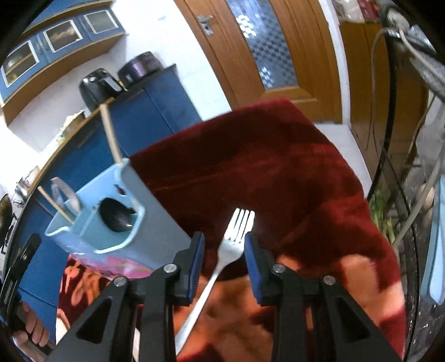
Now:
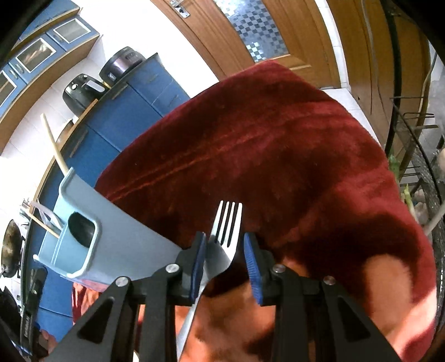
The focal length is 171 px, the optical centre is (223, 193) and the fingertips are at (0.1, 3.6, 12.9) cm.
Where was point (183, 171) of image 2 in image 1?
[202, 182]
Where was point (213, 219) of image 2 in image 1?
[228, 222]
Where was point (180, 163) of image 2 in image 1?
[199, 175]
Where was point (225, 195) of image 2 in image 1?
[239, 204]
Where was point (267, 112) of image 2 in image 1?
[278, 146]
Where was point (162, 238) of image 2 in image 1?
[184, 232]
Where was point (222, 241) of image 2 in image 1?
[235, 238]
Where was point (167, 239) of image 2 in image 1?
[187, 235]
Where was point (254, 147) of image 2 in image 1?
[265, 171]
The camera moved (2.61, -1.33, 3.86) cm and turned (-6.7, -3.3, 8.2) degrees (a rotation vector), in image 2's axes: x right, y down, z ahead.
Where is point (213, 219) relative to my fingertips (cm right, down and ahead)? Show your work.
Match in image 1: (228, 222)
Lens distortion: small
Without the rotation = (228, 222) rotated by (6.7, 3.3, -8.2) degrees = (240, 200)
Parallax in x = 240 − 213 = 27 px
Pixels from centre = 240 − 223 = 17 px
Depth = (focal length × move right − pixels from centre × move ahead) ÷ parallax = (171 × 2.61 − 17 × 3.86) ÷ 27 = (446.31 − 65.62) ÷ 27 = 380.69 ÷ 27 = 14.1 cm
Right of the camera = (x − centre x) × depth ÷ focal length = (213 − 223) × 14.1 ÷ 171 = -0.8 cm
Down from the camera = (y − centre y) × depth ÷ focal length = (219 − 193) × 14.1 ÷ 171 = 2.1 cm
From the fingertips = (right, down, depth) − fingertips = (-0.8, 2.1, 14.1) − (0.1, 3.6, 12.9) = (-0.9, -1.5, 1.2) cm
Between the fingers? no
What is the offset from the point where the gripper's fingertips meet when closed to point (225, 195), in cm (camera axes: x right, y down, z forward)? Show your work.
Match in image 1: (239, 204)
Lens distortion: small
Without the rotation = (239, 204) rotated by (6.7, 3.3, -8.2) degrees = (249, 181)
Parallax in x = 249 − 225 = 24 px
Pixels from centre = 249 − 223 = 26 px
Depth = (focal length × move right − pixels from centre × move ahead) ÷ parallax = (171 × 2.61 − 26 × 3.86) ÷ 24 = (446.31 − 100.36) ÷ 24 = 345.95 ÷ 24 = 14.4 cm
Right of the camera = (x − centre x) × depth ÷ focal length = (225 − 223) × 14.4 ÷ 171 = 0.2 cm
Down from the camera = (y − centre y) × depth ÷ focal length = (195 − 193) × 14.4 ÷ 171 = 0.2 cm
From the fingertips = (right, down, depth) − fingertips = (0.2, 0.2, 14.4) − (0.1, 3.6, 12.9) = (0.1, -3.4, 1.5) cm
Between the fingers? no
